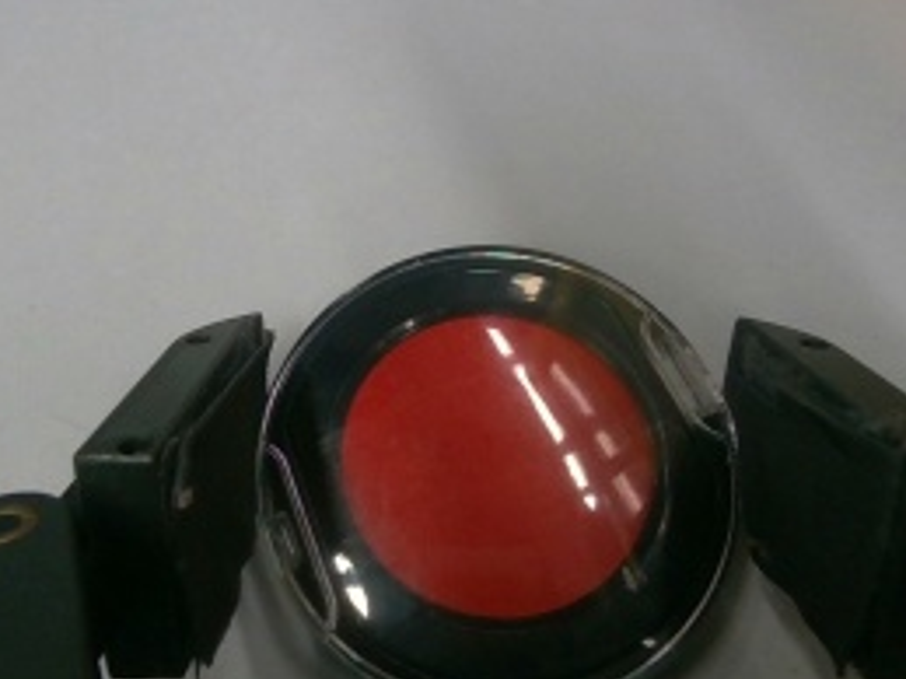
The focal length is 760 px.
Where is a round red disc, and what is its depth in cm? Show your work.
Pixel: (491, 491)
Opposite edges: (498, 316), (498, 617)
Span in pixels = 617 - 316 = 301 px
True span ≈ 3.9 cm
Depth = focal length × true span / span in pixels = 760 × 3.9 / 301 = 9.8 cm
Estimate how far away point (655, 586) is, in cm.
9.0
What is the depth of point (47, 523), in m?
0.062
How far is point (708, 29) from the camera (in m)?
0.143
